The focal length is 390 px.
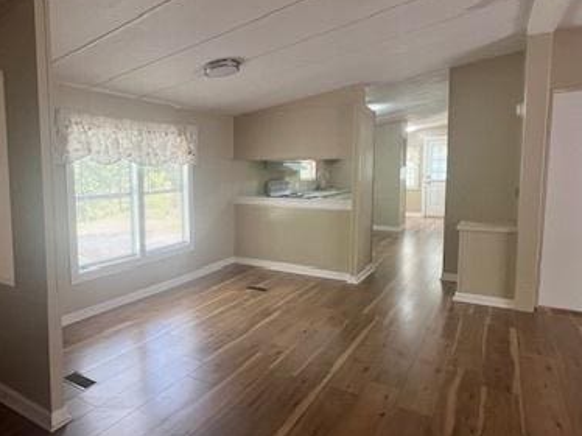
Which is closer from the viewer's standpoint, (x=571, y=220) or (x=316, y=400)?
(x=316, y=400)

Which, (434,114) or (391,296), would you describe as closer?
(391,296)

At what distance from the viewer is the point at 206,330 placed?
3.13 m

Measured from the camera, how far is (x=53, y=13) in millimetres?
1856

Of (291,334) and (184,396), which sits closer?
(184,396)

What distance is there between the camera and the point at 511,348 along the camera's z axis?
318cm

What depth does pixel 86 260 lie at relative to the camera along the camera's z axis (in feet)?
10.7

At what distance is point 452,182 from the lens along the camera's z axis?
491cm

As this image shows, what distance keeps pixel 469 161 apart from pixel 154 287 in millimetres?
3791

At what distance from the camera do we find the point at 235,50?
9.42ft

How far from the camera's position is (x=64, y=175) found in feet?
9.55

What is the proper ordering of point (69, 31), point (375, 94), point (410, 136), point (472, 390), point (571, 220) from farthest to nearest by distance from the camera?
point (410, 136)
point (375, 94)
point (571, 220)
point (472, 390)
point (69, 31)

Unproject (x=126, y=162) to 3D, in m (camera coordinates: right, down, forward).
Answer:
(-1.66, -0.56, 3.60)

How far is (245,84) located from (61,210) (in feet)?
6.87

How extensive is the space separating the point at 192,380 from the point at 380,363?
50.0 inches

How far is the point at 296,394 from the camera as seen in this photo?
2330mm

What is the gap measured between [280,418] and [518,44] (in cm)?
411

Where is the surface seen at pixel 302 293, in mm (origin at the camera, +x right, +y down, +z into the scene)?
(67, 795, 4233)

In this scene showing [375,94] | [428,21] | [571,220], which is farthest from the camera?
[375,94]

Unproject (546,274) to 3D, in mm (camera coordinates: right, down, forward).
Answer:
(2248, 503, 4048)

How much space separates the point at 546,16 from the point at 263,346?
3.29 meters

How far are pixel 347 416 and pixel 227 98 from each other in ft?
10.7

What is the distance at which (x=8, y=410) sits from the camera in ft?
6.30
